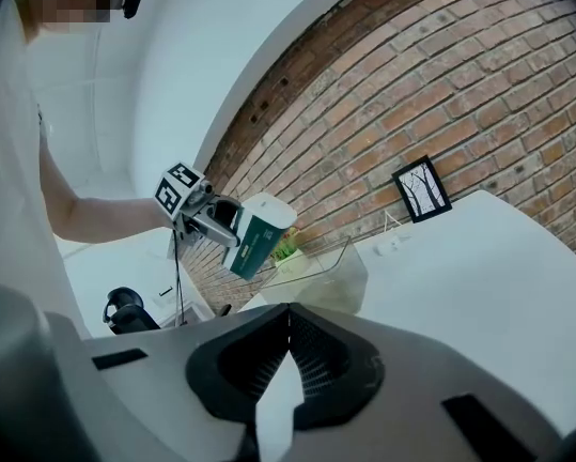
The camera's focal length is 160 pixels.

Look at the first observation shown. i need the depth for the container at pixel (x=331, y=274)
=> about 9.0 inches
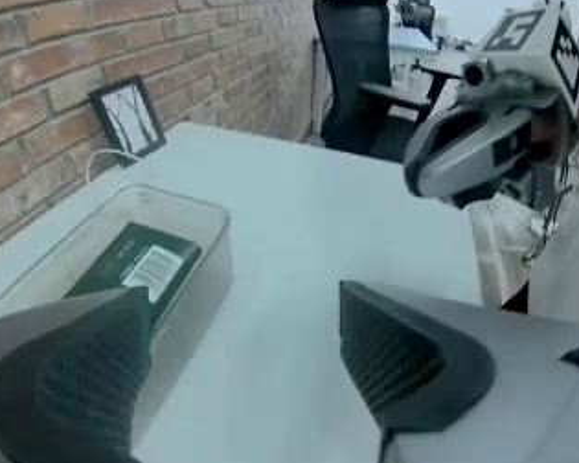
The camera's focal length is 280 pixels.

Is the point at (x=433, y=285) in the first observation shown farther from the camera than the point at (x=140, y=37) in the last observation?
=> no
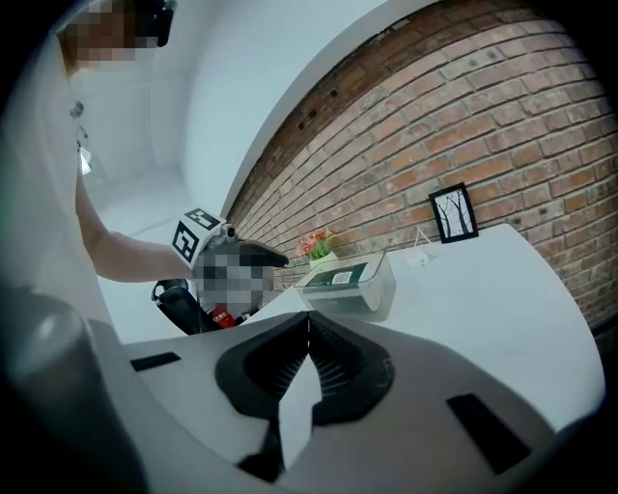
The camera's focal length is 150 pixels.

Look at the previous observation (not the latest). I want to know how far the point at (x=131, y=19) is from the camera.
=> about 14.0 inches
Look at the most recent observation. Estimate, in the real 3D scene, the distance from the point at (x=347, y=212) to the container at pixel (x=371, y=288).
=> about 15.8 inches
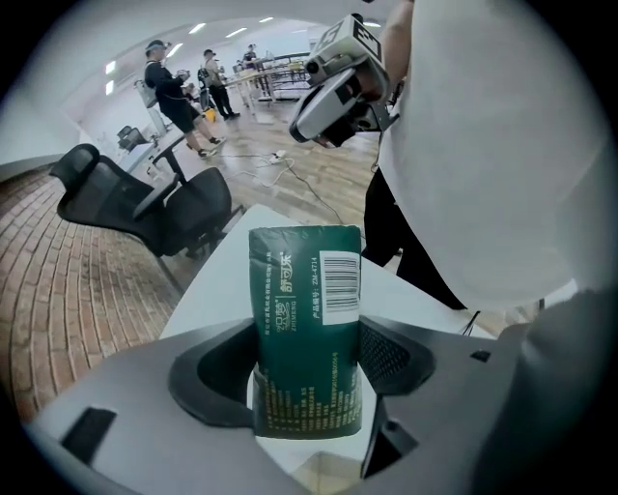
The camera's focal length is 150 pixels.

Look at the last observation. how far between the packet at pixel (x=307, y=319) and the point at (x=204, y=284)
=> about 8.1 inches
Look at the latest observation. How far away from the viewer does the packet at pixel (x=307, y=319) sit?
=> about 3.4 inches
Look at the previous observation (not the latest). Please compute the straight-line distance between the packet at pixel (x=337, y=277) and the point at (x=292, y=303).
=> about 10.2 inches
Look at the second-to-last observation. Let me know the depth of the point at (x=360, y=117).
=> about 15.1 inches
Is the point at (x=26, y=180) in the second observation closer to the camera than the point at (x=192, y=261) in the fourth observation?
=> yes
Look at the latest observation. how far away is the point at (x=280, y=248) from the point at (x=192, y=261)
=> about 51.2 inches
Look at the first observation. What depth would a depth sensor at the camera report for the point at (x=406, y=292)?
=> about 8.2 inches
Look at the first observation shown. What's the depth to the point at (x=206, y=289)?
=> about 68.6 inches
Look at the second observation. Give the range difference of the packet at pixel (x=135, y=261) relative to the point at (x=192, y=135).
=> about -12.8 inches
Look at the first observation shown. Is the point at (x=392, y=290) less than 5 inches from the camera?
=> no
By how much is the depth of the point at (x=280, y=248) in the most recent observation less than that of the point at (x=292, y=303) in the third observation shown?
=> 15.2 inches
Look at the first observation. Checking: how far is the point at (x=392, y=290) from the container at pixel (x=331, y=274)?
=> about 4.5 inches
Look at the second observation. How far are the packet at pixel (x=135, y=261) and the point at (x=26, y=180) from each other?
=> about 11.7 inches
